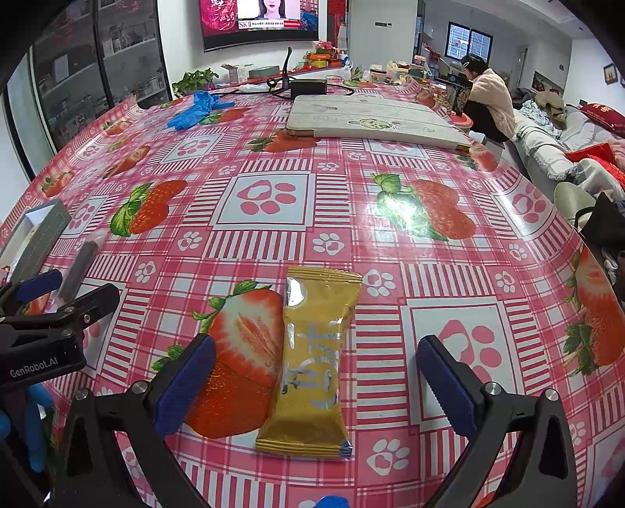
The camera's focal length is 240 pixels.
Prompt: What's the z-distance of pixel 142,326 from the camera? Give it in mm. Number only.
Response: 116

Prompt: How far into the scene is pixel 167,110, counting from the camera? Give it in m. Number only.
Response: 0.433

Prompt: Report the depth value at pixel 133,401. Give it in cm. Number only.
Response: 5.2

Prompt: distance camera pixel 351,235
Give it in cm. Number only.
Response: 15.6

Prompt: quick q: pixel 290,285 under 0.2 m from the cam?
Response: Yes.

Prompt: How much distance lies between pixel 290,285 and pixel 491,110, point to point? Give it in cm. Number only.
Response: 194.9

